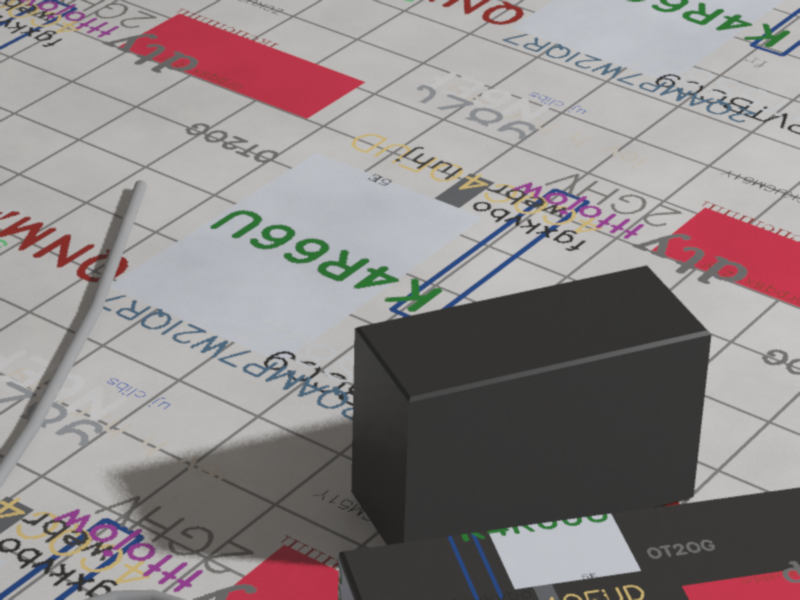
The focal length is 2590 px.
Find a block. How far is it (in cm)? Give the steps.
Position in the image: (528, 408)
Edges: (352, 428), (706, 378)
Span in pixels = sqrt((706 - 352)^2 + (428 - 378)^2) = 358 px
True span: about 10.8 cm
Depth = focal length * true span / span in pixels = 2590 * 10.8 / 358 = 78.1 cm
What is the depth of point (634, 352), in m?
0.76
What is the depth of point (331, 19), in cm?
107.6
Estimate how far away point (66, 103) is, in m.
1.01
